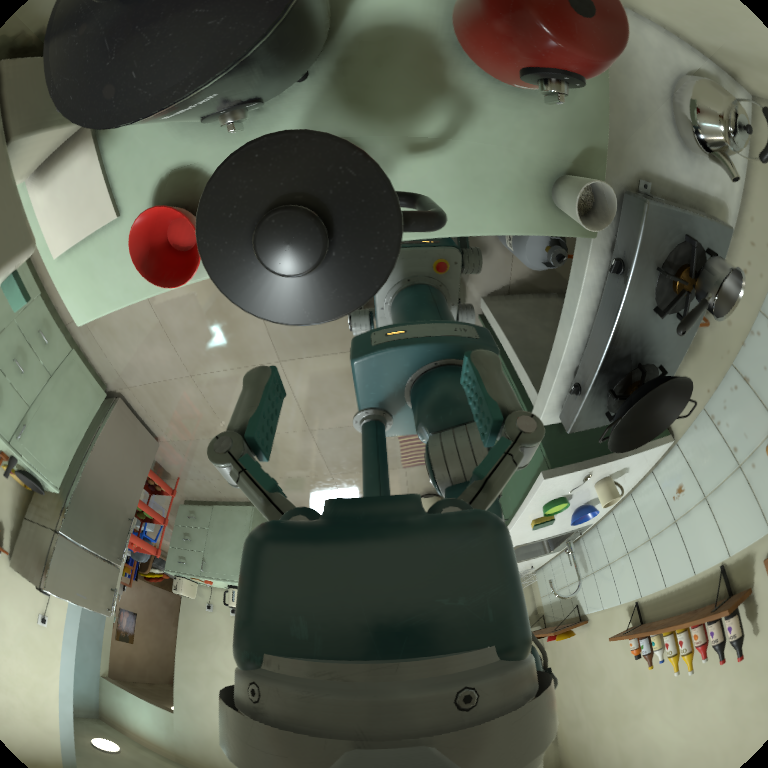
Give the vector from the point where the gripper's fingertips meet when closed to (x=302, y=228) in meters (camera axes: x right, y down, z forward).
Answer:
(-0.045, -0.090, 0.052)

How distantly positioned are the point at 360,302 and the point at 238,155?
0.449 feet

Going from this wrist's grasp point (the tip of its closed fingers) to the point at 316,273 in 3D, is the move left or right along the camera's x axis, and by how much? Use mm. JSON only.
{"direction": "left", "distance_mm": 42}

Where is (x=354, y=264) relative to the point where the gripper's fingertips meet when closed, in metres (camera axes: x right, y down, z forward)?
(-0.015, -0.077, 0.085)

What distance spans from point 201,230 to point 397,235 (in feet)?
0.447

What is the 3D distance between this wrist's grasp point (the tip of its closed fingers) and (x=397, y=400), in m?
0.540

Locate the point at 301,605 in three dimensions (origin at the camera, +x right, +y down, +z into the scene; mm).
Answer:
(-15, 39, 45)

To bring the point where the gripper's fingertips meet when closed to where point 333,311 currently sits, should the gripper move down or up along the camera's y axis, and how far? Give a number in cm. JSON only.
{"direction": "up", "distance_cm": 5.0}

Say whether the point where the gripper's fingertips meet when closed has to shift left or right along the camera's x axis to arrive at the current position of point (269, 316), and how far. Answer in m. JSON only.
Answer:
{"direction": "left", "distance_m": 0.084}

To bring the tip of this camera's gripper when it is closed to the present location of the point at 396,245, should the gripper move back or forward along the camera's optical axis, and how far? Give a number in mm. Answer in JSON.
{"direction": "forward", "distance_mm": 79}

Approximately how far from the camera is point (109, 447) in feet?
4.886

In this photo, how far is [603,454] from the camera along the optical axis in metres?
0.857

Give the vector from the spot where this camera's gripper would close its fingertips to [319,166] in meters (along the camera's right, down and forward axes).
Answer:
(-0.034, -0.127, 0.037)

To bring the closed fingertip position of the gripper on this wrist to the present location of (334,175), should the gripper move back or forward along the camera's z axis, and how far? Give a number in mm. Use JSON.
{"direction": "forward", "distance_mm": 42}

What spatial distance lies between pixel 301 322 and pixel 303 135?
0.138 metres

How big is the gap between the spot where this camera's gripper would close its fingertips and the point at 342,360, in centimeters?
154.7

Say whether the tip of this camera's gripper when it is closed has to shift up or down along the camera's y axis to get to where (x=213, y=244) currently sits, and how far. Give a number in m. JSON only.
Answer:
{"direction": "up", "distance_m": 0.092}

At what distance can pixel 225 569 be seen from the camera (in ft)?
7.327

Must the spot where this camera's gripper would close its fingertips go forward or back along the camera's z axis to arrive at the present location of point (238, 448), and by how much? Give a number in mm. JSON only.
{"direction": "back", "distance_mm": 34}

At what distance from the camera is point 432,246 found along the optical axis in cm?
81.0
